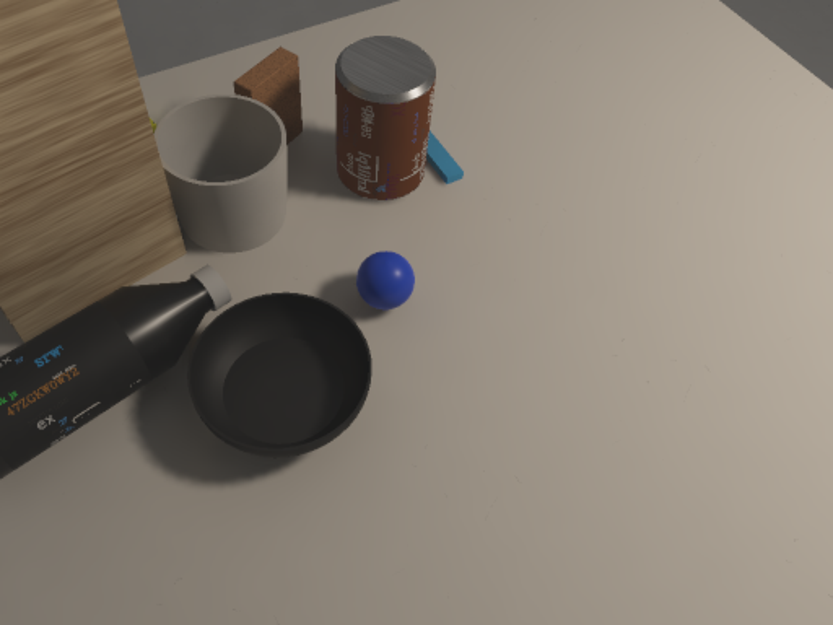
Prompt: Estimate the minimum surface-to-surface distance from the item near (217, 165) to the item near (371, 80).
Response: 1.7 inches

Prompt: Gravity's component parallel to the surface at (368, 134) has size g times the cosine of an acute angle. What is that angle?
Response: 0°

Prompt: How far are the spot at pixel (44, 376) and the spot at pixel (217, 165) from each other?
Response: 9.3 inches

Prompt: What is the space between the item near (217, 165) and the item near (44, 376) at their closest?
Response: 1.5 inches

